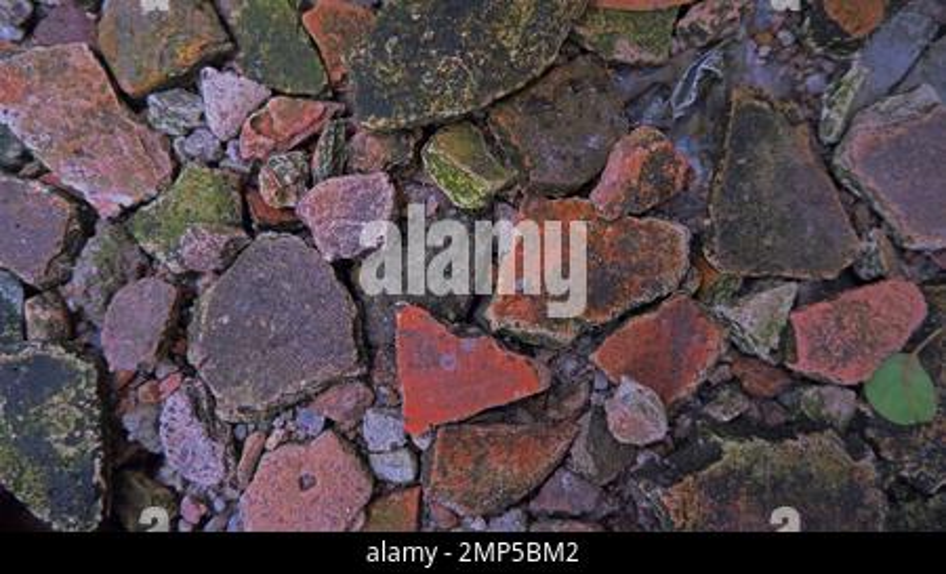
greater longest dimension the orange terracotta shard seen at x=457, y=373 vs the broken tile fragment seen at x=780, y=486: the broken tile fragment
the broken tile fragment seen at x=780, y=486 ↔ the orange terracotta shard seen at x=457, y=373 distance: 0.171 m
